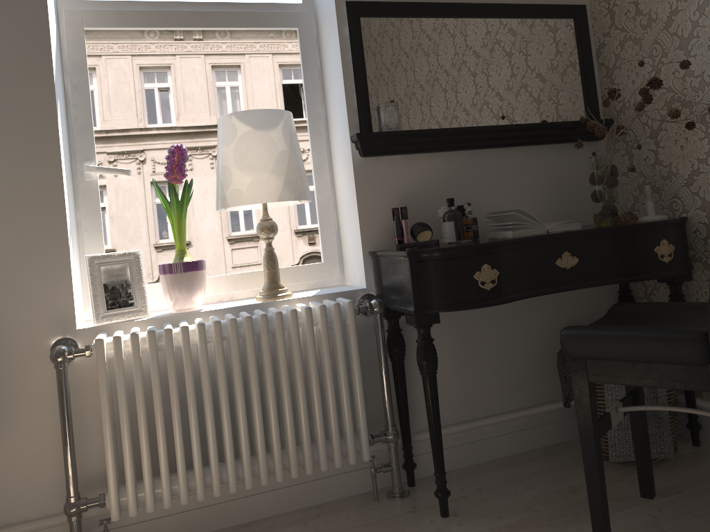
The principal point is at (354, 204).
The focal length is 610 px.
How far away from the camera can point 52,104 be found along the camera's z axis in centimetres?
191

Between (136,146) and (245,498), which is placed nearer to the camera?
(245,498)

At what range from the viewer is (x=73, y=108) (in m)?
2.15

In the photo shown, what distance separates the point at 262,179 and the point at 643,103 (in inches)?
53.6

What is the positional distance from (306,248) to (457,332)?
0.65 meters

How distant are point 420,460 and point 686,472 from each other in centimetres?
87

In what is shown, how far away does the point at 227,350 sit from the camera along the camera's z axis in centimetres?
201

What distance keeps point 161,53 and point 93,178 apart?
52cm

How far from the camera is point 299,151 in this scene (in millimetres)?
2165

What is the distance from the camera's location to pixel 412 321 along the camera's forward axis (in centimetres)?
188

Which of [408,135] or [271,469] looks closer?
[271,469]

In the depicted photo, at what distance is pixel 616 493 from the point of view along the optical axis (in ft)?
6.25

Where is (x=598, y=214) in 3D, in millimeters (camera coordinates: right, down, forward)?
(892, 36, 2239)

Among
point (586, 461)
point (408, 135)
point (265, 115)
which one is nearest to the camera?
point (586, 461)

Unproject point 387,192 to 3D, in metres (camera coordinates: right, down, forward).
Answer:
(0.12, -0.04, 2.23)

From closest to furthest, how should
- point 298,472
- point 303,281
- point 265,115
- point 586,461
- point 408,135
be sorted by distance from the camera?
point 586,461, point 298,472, point 265,115, point 408,135, point 303,281

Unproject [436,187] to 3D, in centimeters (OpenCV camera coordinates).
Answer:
(31, -6, 230)

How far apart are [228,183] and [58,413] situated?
2.85 feet

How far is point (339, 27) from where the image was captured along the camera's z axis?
2224mm

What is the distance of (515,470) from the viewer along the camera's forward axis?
7.07 ft

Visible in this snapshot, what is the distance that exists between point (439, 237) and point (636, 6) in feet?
3.83

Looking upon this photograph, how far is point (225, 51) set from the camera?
92.3 inches

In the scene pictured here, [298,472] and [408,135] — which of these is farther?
[408,135]
